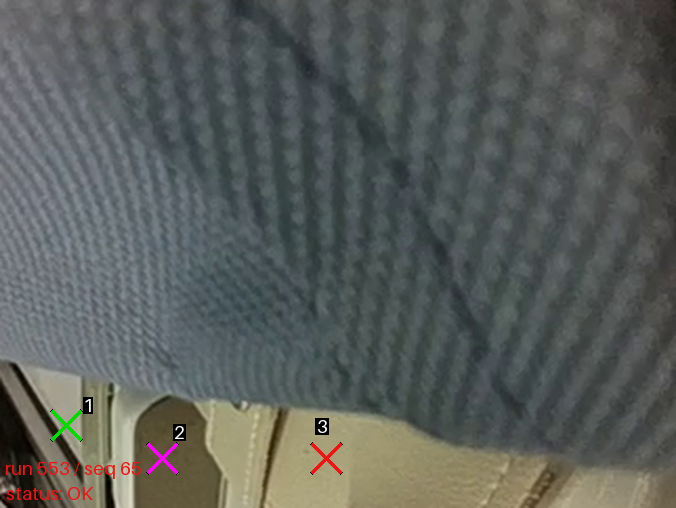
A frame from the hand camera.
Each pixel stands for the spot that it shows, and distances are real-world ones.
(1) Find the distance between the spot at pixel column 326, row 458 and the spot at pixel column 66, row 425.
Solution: About 235 mm, straight-line.
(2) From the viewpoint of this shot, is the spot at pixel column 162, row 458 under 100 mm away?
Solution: no
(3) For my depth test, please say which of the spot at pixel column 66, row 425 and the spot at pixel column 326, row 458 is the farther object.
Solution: The spot at pixel column 66, row 425 is more distant.
